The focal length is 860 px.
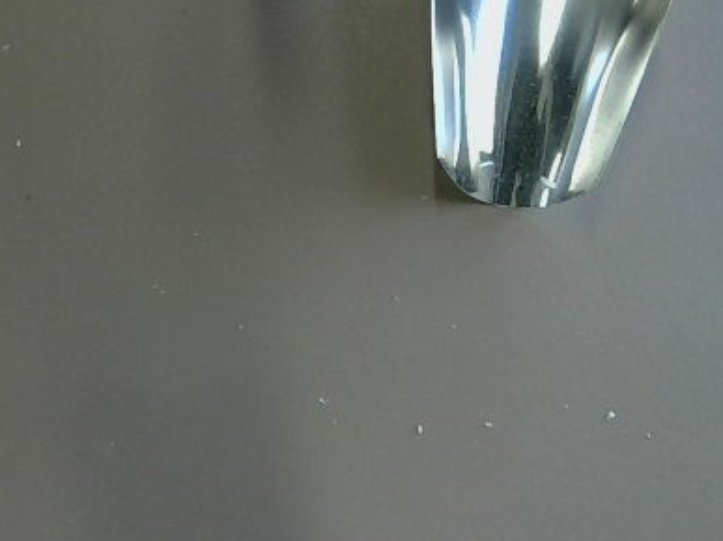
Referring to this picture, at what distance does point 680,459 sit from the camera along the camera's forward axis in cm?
36.3

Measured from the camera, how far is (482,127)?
349 mm

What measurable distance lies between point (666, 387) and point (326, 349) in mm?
144

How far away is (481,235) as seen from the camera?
36.6cm

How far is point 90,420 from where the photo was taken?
1.198ft

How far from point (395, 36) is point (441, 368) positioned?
0.471 feet

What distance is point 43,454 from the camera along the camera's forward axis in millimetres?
365

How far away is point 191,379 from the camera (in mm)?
365

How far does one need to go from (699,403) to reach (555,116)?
135 millimetres

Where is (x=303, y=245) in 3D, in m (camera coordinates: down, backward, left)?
(-0.011, -0.366, 0.024)

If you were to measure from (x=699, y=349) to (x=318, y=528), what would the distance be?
0.578 feet

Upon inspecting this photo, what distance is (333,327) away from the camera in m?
0.36

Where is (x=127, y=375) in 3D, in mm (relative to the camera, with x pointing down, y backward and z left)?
(44, -365, 98)

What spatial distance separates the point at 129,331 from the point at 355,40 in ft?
0.51

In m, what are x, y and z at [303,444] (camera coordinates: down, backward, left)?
(0.073, -0.364, 0.024)

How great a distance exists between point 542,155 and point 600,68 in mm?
42

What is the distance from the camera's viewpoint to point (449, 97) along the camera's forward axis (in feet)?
1.13

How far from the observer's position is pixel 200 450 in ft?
1.20
